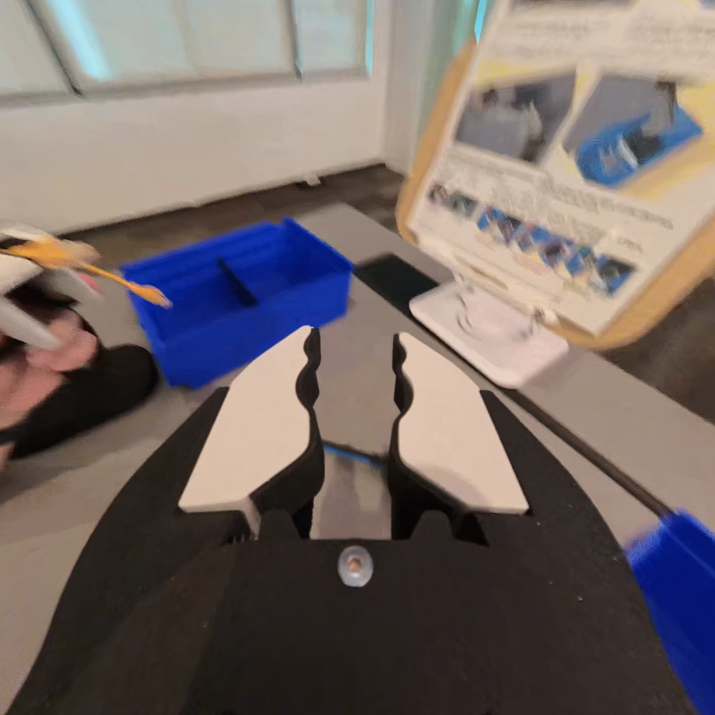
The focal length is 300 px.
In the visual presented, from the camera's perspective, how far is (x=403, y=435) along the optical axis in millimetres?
77

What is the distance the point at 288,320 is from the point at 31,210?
9.062 ft

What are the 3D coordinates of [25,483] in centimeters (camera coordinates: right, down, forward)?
(-37.6, 14.3, 34.0)

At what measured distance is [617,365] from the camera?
4.556 feet

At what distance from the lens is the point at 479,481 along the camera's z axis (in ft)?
0.218

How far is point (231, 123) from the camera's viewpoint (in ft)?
7.754

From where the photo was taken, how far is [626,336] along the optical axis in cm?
28.3

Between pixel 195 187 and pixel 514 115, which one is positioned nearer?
pixel 514 115

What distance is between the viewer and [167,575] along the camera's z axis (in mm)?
50

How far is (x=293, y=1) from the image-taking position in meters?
2.202

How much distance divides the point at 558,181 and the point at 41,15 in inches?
114.13

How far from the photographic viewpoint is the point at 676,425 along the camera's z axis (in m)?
0.387

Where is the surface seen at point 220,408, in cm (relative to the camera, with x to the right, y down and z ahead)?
(-3.8, 1.4, 8.3)

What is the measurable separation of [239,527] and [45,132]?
9.754ft

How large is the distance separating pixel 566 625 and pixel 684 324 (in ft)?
7.494

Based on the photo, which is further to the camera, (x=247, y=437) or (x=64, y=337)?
(x=64, y=337)

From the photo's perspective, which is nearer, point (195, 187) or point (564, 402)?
point (564, 402)

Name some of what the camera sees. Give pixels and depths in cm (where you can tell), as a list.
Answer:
- blue bin [240,309]
- blue cable [354,456]
- instruction board [549,186]: 30.6 cm
- grey tabletop [348,418]: 39.4 cm
